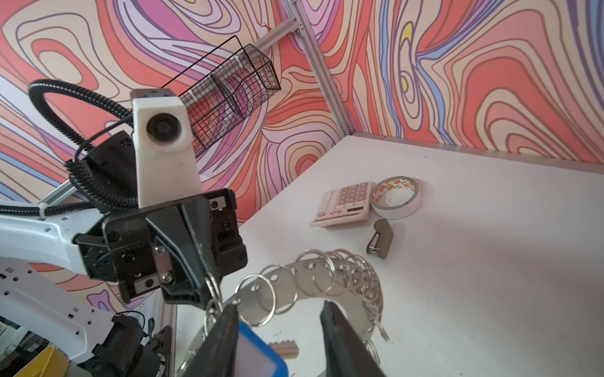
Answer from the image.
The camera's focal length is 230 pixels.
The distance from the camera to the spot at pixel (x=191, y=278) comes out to 12.4 centimetres.
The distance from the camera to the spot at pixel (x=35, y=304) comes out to 30.2 centimetres.
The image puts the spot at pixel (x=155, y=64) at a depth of 55.5 centimetres.
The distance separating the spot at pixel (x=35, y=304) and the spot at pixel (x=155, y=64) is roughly 52.6 centimetres.
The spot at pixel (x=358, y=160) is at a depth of 67.5 centimetres.
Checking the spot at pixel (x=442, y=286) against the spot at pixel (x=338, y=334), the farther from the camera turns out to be the spot at pixel (x=442, y=286).
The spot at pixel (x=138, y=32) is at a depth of 52.4 centimetres.
